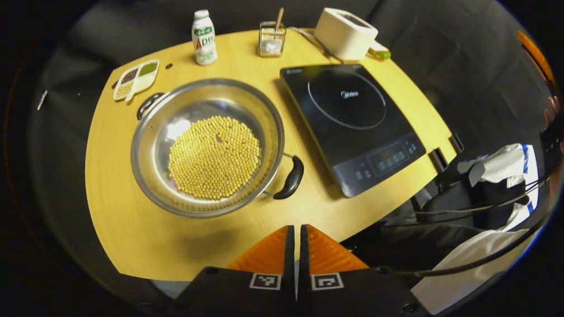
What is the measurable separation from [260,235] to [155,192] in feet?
0.626

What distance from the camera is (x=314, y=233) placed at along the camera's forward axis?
0.401ft

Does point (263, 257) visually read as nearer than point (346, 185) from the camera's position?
Yes

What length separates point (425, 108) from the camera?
44.6cm

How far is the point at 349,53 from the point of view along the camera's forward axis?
44.0 centimetres

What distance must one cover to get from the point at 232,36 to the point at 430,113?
791 mm

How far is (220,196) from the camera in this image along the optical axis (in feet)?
0.935

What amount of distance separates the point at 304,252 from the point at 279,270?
0.025 metres

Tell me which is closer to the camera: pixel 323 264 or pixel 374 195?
pixel 323 264

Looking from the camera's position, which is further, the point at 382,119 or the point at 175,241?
the point at 382,119

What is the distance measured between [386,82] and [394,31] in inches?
18.92

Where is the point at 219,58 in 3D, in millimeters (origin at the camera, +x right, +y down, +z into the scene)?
(-201, -345, 452)

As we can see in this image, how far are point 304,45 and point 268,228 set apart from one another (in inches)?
25.19

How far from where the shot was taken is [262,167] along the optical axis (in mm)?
298

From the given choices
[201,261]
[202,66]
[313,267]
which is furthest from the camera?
[202,66]

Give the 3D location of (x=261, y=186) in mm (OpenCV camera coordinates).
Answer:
(-30, 46, 251)

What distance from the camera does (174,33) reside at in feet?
1.444

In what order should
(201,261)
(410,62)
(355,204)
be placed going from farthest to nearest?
(410,62), (355,204), (201,261)

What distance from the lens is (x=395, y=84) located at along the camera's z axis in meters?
0.470

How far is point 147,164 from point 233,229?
19.9 centimetres

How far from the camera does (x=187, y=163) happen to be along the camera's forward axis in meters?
0.298

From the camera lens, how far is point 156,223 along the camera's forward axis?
0.859 ft

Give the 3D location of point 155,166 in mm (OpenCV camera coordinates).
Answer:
(-232, 21, 271)
